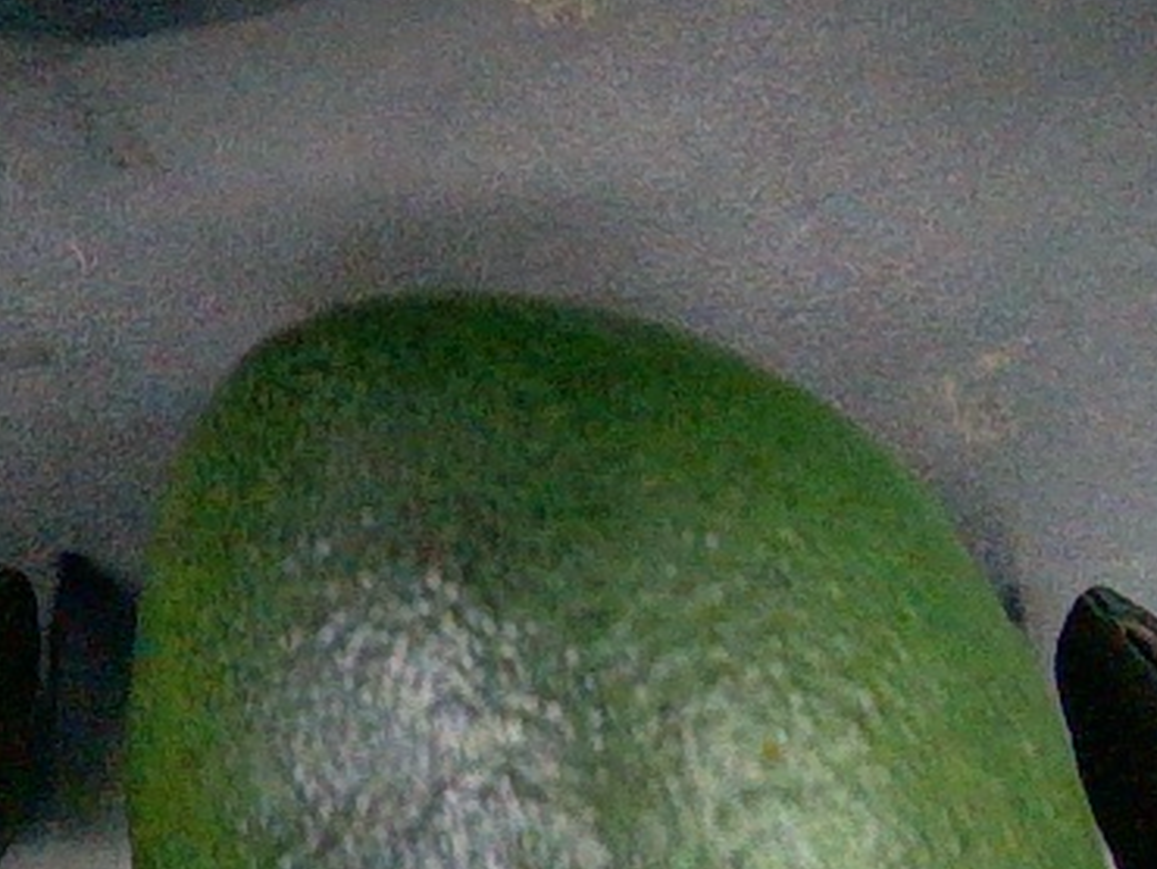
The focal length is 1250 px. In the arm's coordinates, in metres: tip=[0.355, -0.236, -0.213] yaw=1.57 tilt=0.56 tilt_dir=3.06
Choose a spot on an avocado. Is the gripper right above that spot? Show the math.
Avocado: at (592, 723)
Going straight down, the gripper lands at: (542, 626)
Gap right in the image ~ -0.003 m
Gap up in the image ~ 0.003 m
Image right, in the arm's axes = (cos(yaw), sin(yaw)) = (cos(1.57), sin(1.57)) = (0.001, 1.000)
Image up, in the arm's axes = (-sin(yaw), cos(yaw)) = (-1.000, 0.001)
Move = gap right * image right + gap up * image up = -0.003 * (0.001, 1.000) + 0.003 * (-1.000, 0.001) = (-0.003, -0.003) m
Target = tip + move = (0.355, -0.236) + (-0.003, -0.003) = (0.352, -0.239) m
Length of the move = sqrt((-0.003)**2 + (-0.003)**2) = 0.004 m
Lined up (within 0.02 m)? 0.004 < 0.02, so yes
